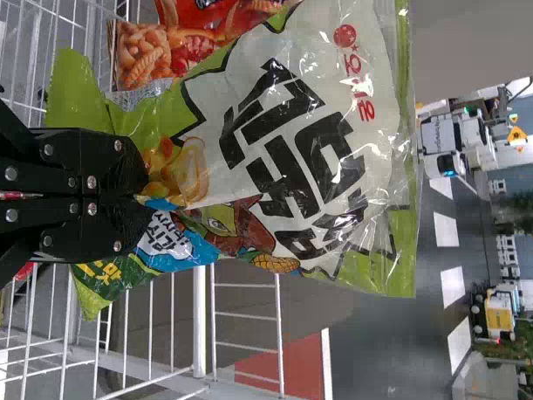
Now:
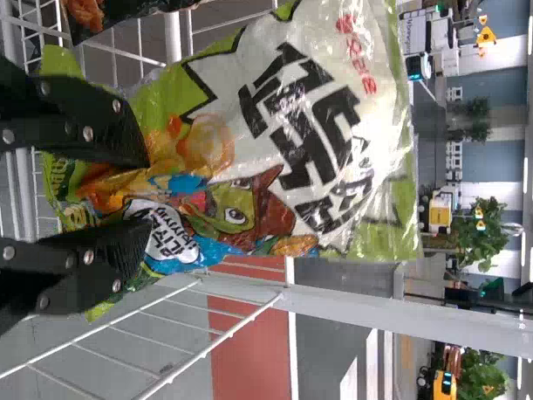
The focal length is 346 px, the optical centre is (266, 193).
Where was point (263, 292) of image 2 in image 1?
out of view
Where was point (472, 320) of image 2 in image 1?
out of view
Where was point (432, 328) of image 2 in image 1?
out of view
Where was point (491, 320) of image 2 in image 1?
out of view
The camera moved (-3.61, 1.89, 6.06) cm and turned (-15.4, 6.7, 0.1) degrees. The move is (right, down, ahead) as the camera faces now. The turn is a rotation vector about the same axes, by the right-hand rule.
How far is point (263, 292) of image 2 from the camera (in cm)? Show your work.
Match in image 1: out of view, so can't triangulate
Depth ≈ 24.7 cm
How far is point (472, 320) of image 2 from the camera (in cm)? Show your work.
Match in image 1: out of view, so can't triangulate
Depth ≈ 18.5 cm
